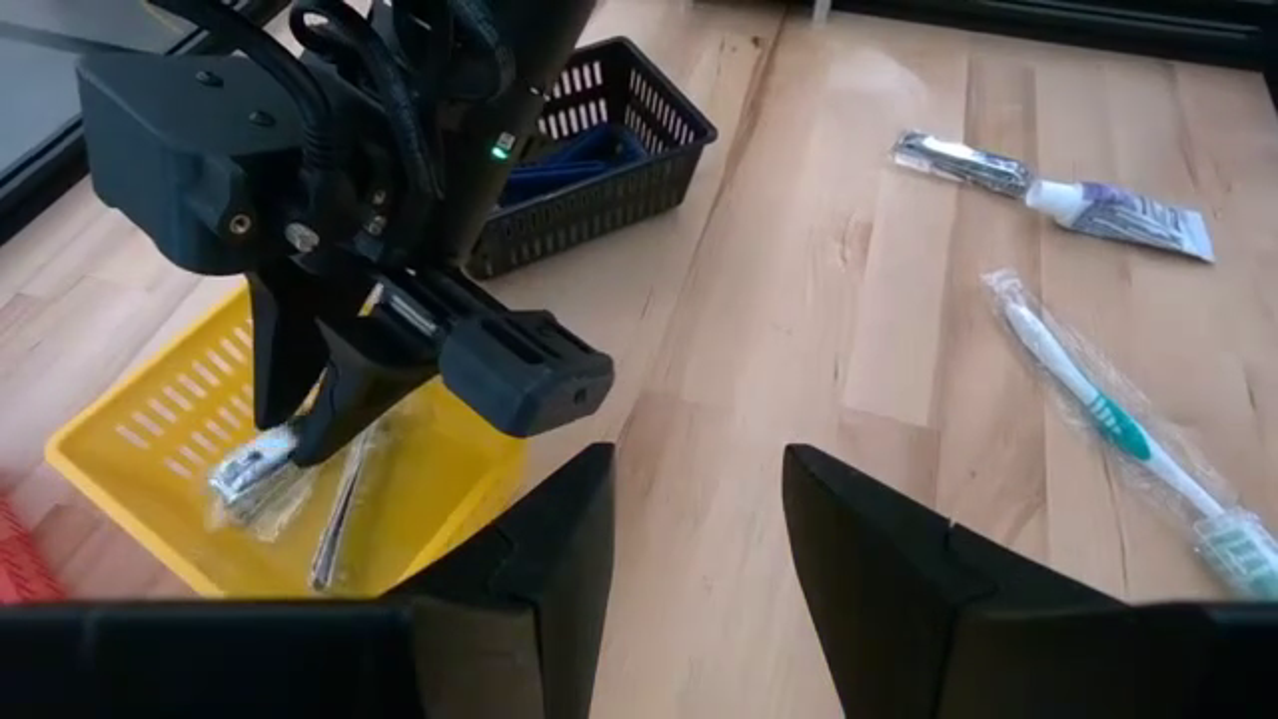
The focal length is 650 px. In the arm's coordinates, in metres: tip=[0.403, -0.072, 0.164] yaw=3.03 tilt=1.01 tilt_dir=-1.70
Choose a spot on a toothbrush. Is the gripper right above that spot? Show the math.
Toothbrush: at (1235, 542)
Going straight down, the gripper lands at: (664, 690)
Error right in the image ≈ 0.232 m
Error up in the image ≈ 0.051 m
Image right, in the arm's axes = (cos(yaw), sin(yaw)) = (cos(3.03), sin(3.03)) = (-0.994, 0.111)
Image up, in the arm's axes = (-sin(yaw), cos(yaw)) = (-0.111, -0.994)
Move = error right * image right + error up * image up = 0.232 * (-0.994, 0.111) + 0.051 * (-0.111, -0.994) = (-0.236, -0.025) m
Goal = tip + move = (0.403, -0.072) + (-0.236, -0.025) = (0.167, -0.097) m
Length of the move = sqrt((-0.236)^2 + (-0.025)^2) = 0.237 m
Lined up (within 0.02 m)? 0.237 >= 0.02, so no
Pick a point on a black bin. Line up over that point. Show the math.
Black bin: at (614, 88)
Going straight down, the gripper lands at: (664, 690)
Error right in the image ≈ -0.026 m
Error up in the image ≈ 0.327 m
Image right, in the arm's axes = (cos(yaw), sin(yaw)) = (cos(3.03), sin(3.03)) = (-0.994, 0.111)
Image up, in the arm's axes = (-sin(yaw), cos(yaw)) = (-0.111, -0.994)
Move = error right * image right + error up * image up = -0.026 * (-0.994, 0.111) + 0.327 * (-0.111, -0.994) = (-0.010, -0.328) m
Goal = tip + move = (0.403, -0.072) + (-0.010, -0.328) = (0.393, -0.400) m
Length of the move = sqrt((-0.010)^2 + (-0.328)^2) = 0.328 m
Lined up to begin with (within 0.02 m)? 0.328 >= 0.02, so no
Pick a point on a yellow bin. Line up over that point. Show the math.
Yellow bin: at (144, 442)
Going straight down, the gripper lands at: (664, 690)
Error right in the image ≈ -0.214 m
Error up in the image ≈ 0.086 m
Image right, in the arm's axes = (cos(yaw), sin(yaw)) = (cos(3.03), sin(3.03)) = (-0.994, 0.111)
Image up, in the arm's axes = (-sin(yaw), cos(yaw)) = (-0.111, -0.994)
Move = error right * image right + error up * image up = -0.214 * (-0.994, 0.111) + 0.086 * (-0.111, -0.994) = (0.203, -0.109) m
Goal = tip + move = (0.403, -0.072) + (0.203, -0.109) = (0.606, -0.181) m
Length of the move = sqrt(0.203^2 + (-0.109)^2) = 0.230 m
Lined up to begin with (within 0.02 m)? 0.230 >= 0.02, so no
